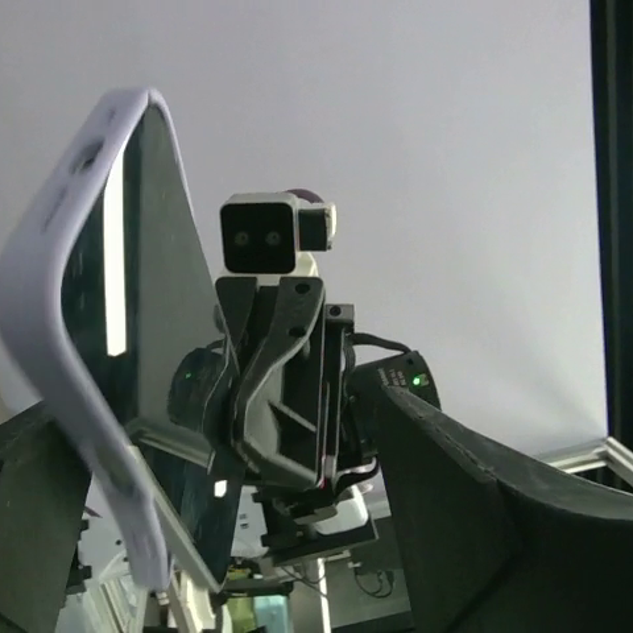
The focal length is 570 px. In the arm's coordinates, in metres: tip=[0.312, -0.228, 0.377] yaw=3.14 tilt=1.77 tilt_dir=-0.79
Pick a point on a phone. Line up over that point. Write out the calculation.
Phone: at (107, 313)
Spot straight below the gripper: (183, 401)
Offset right in the picture ~ -0.028 m
Offset up in the picture ~ -0.044 m, after correcting for the viewing angle (in raw pixels, the point is above the landing spot)
Picture right, in the arm's axes = (cos(yaw), sin(yaw)) = (cos(3.14), sin(3.14)) = (-1.000, 0.002)
Picture up, in the arm's axes = (-sin(yaw), cos(yaw)) = (-0.002, -1.000)
Move = offset right * picture right + offset up * picture up = -0.028 * (-1.000, 0.002) + (-0.044) * (-0.002, -1.000) = (0.028, 0.044) m
Target = tip + move = (0.312, -0.228) + (0.028, 0.044) = (0.340, -0.184) m
Distance to move = sqrt(0.028**2 + 0.044**2) = 0.052 m
Already lined up (within 0.02 m)? 0.052 >= 0.02, so no
